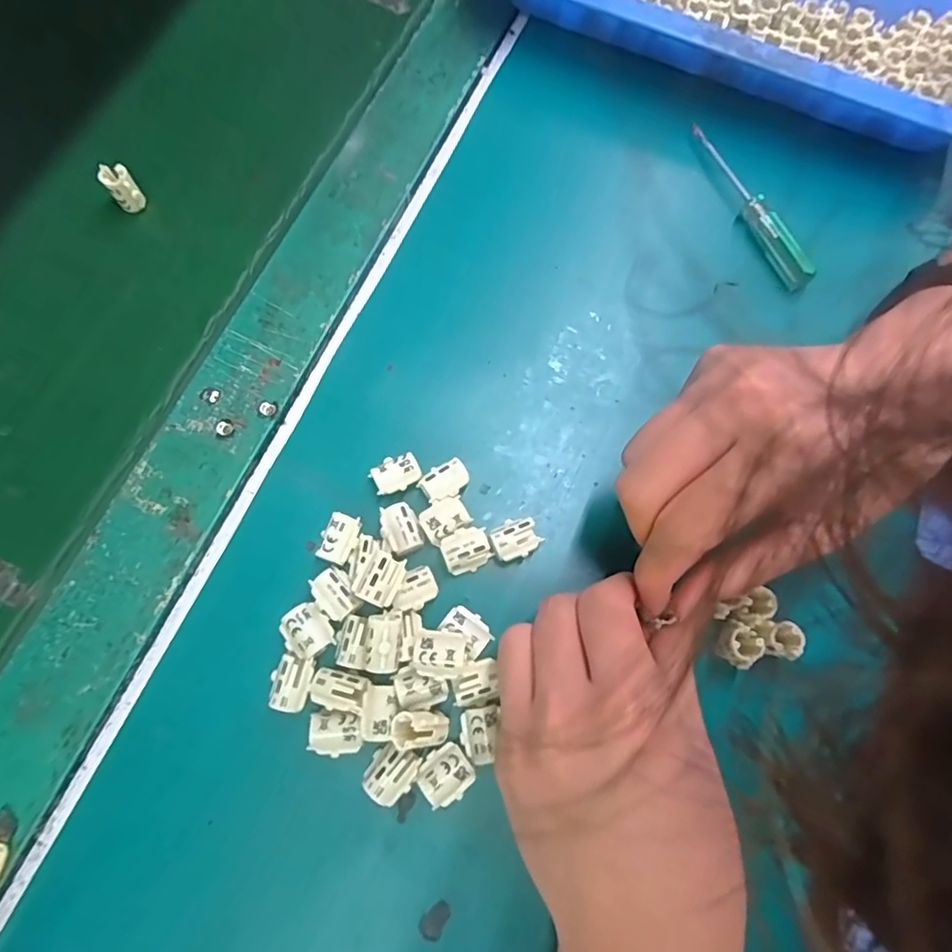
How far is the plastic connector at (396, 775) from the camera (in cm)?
23.1
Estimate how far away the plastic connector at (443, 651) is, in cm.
23.8
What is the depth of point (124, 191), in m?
0.300
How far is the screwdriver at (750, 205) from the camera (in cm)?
32.3
